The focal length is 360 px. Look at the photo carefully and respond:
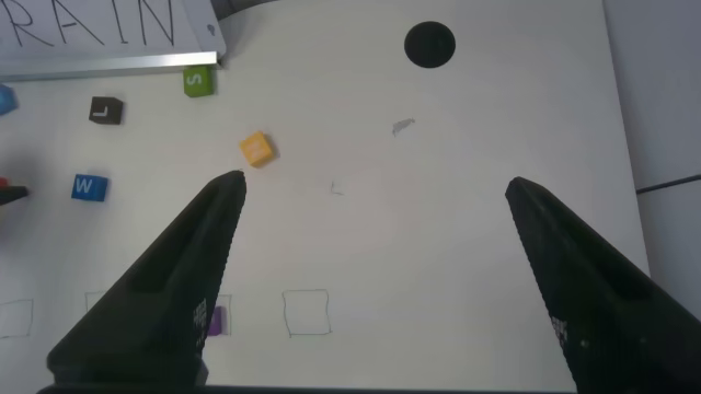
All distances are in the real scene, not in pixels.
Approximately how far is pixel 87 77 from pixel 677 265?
0.705 m

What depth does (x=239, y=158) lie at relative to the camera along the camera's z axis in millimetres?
416

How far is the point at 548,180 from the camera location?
38.5cm

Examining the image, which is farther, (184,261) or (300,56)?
(300,56)

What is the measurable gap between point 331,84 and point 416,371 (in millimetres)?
332

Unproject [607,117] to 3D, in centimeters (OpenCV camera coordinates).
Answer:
(28.7, -9.2, 38.9)

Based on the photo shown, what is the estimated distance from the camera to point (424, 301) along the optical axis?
37.9 centimetres

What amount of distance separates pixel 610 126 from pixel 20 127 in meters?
0.706

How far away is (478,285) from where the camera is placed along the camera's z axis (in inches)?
14.84

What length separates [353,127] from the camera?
410 mm

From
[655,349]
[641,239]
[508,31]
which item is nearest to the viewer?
[655,349]

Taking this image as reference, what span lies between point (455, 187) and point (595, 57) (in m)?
0.219

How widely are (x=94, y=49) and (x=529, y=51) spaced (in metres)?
0.511

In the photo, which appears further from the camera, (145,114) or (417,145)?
(145,114)

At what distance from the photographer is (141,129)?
430mm

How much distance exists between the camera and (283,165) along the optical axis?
16.16 inches

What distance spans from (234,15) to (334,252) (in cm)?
31.6

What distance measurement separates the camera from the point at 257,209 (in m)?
0.406

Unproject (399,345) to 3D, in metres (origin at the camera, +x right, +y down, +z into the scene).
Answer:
(0.054, 0.153, 0.375)

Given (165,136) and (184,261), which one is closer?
(184,261)

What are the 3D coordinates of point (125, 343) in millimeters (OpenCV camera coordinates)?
(-42, 27, 67)

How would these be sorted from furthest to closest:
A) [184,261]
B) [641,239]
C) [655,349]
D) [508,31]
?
[508,31] → [641,239] → [184,261] → [655,349]

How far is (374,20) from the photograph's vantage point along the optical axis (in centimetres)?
42.3
